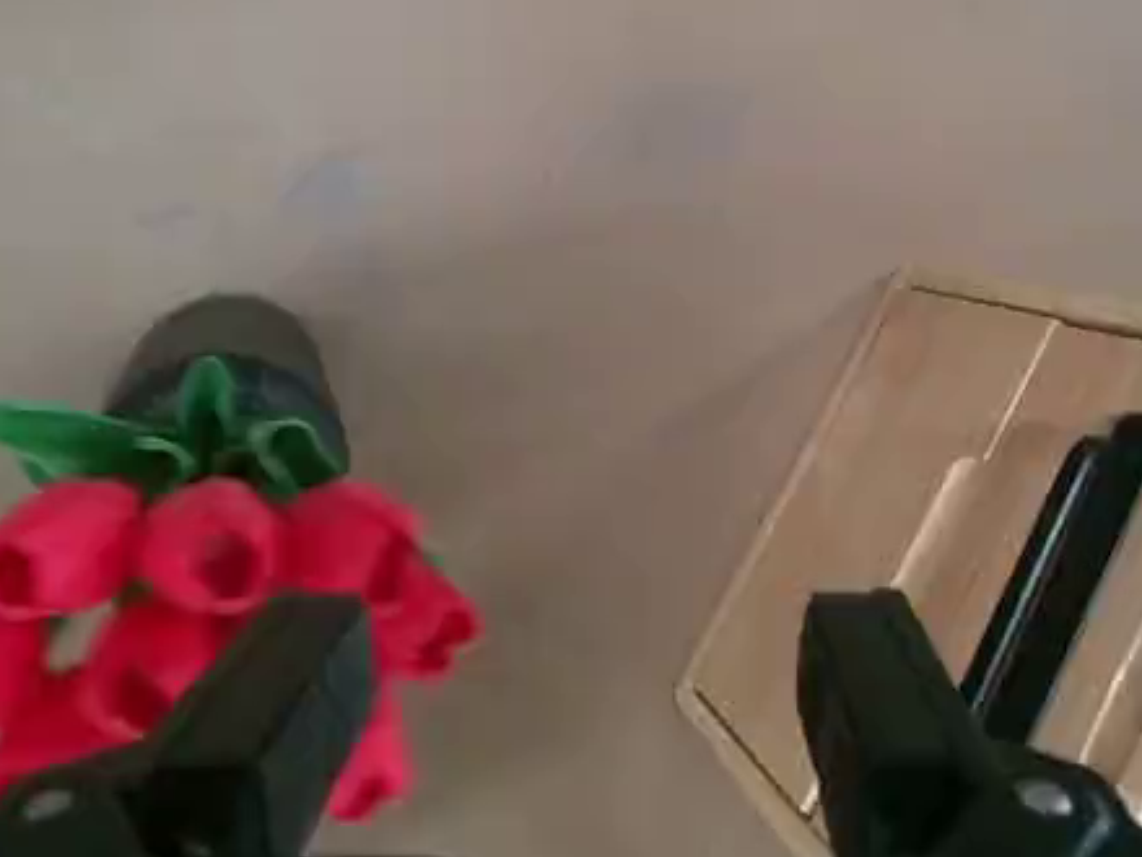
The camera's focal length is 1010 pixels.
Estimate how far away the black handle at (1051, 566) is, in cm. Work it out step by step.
Physical span ≈ 4.0 cm
Edge pixels: (1022, 553), (1097, 588)
Span in pixels = √((1097 - 1022)² + (588 - 553)²) = 83 px
Depth = focal length × physical span / span in pixels = 1010 × 4.0 / 83 = 48.7 cm
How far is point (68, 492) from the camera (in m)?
0.249
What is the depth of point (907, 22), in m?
0.685
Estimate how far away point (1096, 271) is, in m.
0.777
